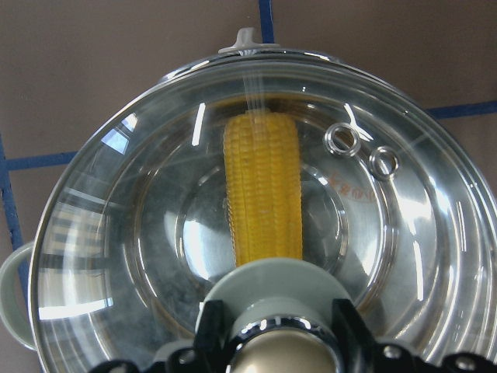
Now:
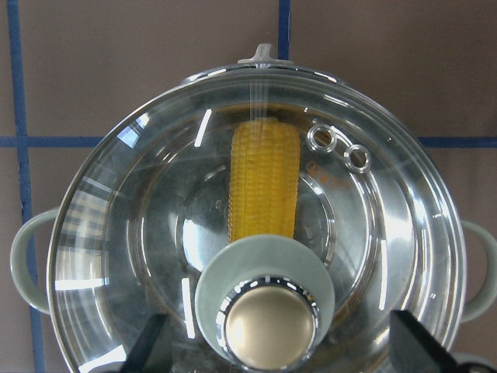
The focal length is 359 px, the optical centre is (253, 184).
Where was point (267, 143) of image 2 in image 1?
[261, 137]
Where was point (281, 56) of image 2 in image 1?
[266, 40]
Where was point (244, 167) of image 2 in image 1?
[239, 166]
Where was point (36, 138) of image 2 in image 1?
[15, 160]
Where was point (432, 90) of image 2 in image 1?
[432, 57]
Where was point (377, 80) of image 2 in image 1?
[371, 53]
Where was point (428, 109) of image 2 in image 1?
[430, 79]
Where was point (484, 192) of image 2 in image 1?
out of view
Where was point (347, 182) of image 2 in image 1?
[353, 168]
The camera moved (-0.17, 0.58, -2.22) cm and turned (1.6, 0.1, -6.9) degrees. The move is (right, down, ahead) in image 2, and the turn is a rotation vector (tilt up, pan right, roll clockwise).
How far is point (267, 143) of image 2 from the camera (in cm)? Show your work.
Match in image 1: (261, 137)
Lens distortion: small
With the camera's turn undone = (261, 137) rotated by (-1.6, -0.1, 6.9) degrees = (265, 148)
Parallax in y = 148 - 143 = 5 px, too small to triangulate
Depth by eye ≈ 23.9 cm
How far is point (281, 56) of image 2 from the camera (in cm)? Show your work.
Match in image 1: (266, 40)
Lens distortion: small
With the camera's turn undone = (266, 40) rotated by (-1.6, -0.1, 6.9) degrees = (282, 54)
Parallax in y = 54 - 56 = -2 px, too small to triangulate
Depth by eye ≈ 32.3 cm
